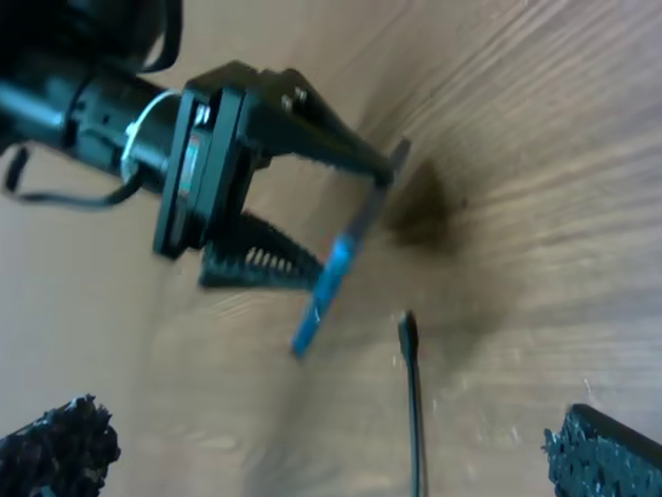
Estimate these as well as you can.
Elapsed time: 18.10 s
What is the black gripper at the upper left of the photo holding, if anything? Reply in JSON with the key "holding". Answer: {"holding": "a thin blue and dark grey object"}
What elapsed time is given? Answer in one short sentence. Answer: The elapsed time is 18.10 s.
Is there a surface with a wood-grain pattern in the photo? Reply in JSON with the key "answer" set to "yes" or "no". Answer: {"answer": "yes"}
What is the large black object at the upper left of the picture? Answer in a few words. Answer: A robot arm with a gripper
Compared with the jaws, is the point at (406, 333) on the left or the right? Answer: right
